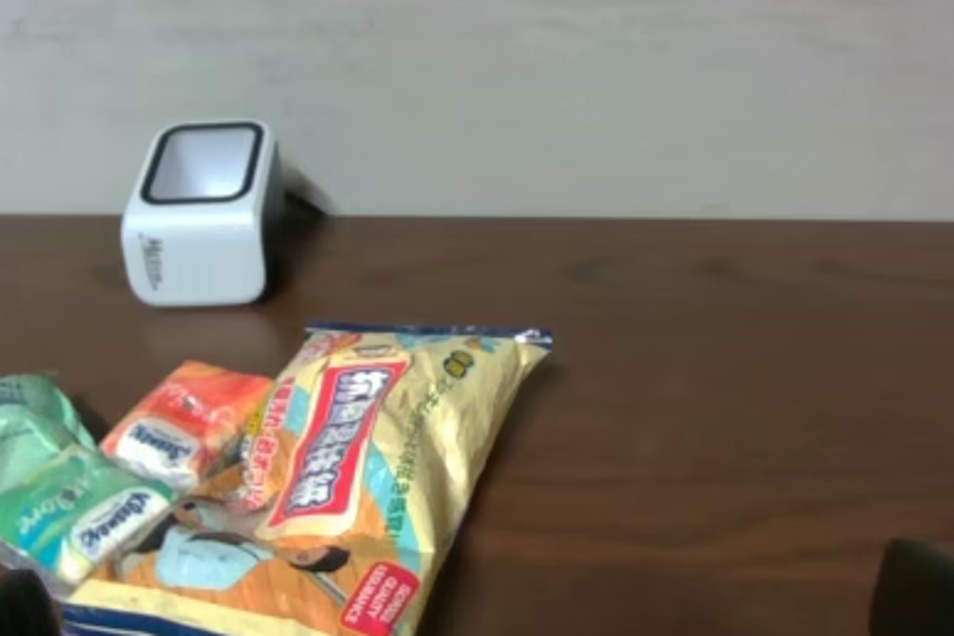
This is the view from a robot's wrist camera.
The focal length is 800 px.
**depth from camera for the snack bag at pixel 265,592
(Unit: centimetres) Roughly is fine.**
27 cm.

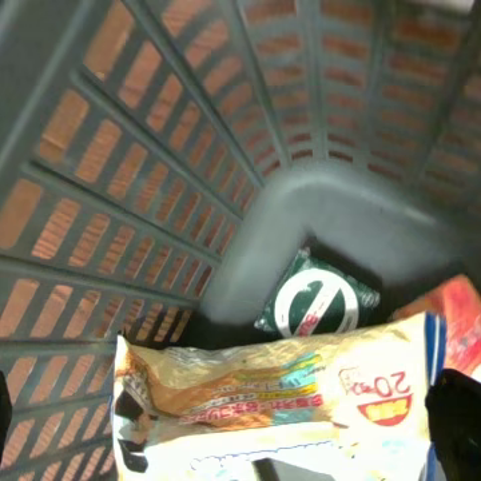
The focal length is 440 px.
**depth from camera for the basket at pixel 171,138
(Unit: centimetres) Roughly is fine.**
22 cm.

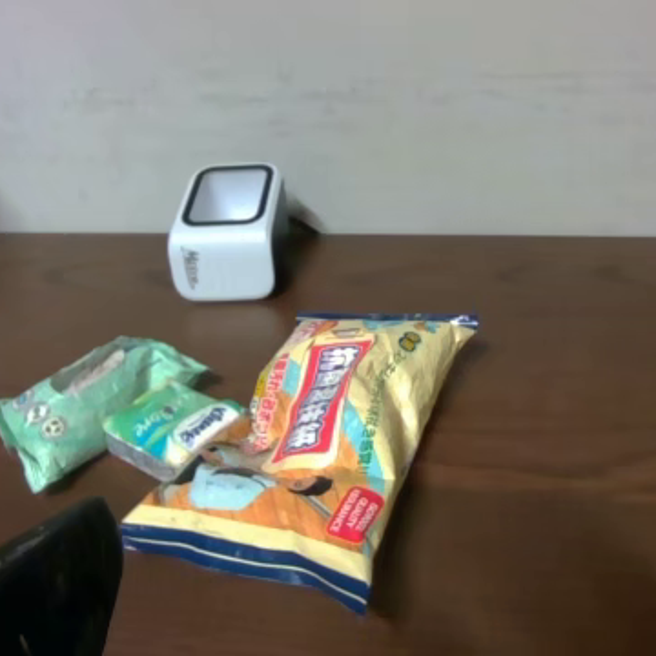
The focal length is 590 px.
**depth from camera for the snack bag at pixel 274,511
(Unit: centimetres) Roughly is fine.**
25 cm.

